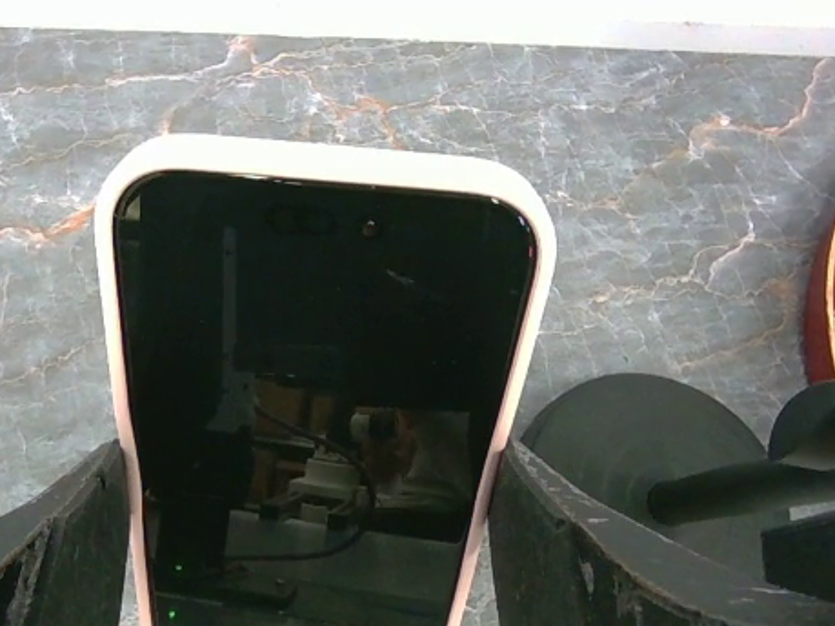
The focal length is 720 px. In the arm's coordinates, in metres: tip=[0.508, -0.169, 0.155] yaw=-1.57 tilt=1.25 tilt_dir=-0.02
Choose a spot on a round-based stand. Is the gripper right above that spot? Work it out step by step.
Round-based stand: at (621, 434)
Going straight down, the gripper lands at: (318, 462)
Gap right in the picture: about 0.127 m
Gap up in the picture: about 0.044 m
Picture right, in the arm's axes = (cos(yaw), sin(yaw)) = (cos(-1.57), sin(-1.57)) = (0.001, -1.000)
Picture up, in the arm's axes = (-sin(yaw), cos(yaw)) = (1.000, 0.001)
Move = gap right * picture right + gap up * picture up = 0.127 * (0.001, -1.000) + 0.044 * (1.000, 0.001) = (0.044, -0.127) m
New position = tip + move = (0.508, -0.169) + (0.044, -0.127) = (0.552, -0.296) m
Distance to move = sqrt(0.044^2 + (-0.127)^2) = 0.134 m
Lined up (within 0.02 m)? 0.134 >= 0.02, so no
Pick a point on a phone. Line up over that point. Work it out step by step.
Phone: at (322, 312)
Going straight down, the gripper lands at: (318, 462)
Gap right in the picture: about -0.001 m
Gap up in the picture: about 0.019 m
Picture right, in the arm's axes = (cos(yaw), sin(yaw)) = (cos(-1.57), sin(-1.57)) = (0.001, -1.000)
Picture up, in the arm's axes = (-sin(yaw), cos(yaw)) = (1.000, 0.001)
Move = gap right * picture right + gap up * picture up = -0.001 * (0.001, -1.000) + 0.019 * (1.000, 0.001) = (0.019, 0.001) m
New position = tip + move = (0.508, -0.169) + (0.019, 0.001) = (0.527, -0.168) m
Distance to move = sqrt(0.019^2 + 0.001^2) = 0.019 m
Lined up before the move (within 0.02 m)? 0.019 < 0.02, so yes
